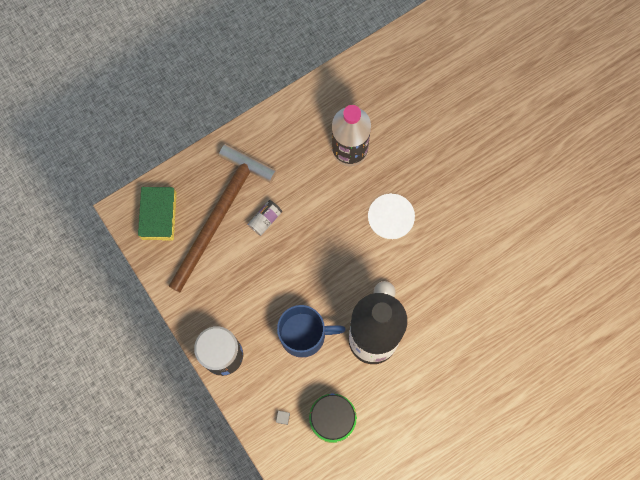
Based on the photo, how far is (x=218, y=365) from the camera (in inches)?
62.25

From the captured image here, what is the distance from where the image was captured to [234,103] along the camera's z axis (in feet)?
8.34

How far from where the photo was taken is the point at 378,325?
4.653ft

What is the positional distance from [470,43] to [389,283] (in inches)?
20.10

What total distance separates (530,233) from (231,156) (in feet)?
1.88

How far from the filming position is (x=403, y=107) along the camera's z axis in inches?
70.98

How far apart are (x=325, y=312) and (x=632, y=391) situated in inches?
22.18

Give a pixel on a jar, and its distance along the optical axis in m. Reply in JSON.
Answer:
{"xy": [332, 418], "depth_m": 1.573}

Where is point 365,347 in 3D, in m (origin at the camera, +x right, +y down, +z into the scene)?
(0.072, 0.171, 1.494)

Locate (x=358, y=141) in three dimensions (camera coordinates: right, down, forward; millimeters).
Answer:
(67, -172, 1649)

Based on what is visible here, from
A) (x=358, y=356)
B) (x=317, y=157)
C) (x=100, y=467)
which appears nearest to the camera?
(x=358, y=356)

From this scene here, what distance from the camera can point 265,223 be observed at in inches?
67.78

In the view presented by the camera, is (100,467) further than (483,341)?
Yes

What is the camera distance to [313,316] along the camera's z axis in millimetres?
1700

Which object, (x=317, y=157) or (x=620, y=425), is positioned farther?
(x=317, y=157)

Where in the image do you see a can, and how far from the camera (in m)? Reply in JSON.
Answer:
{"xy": [218, 351], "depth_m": 1.587}

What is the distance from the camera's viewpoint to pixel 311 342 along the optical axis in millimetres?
1695

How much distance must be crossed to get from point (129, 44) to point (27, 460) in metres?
1.13

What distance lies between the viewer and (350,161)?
1747mm
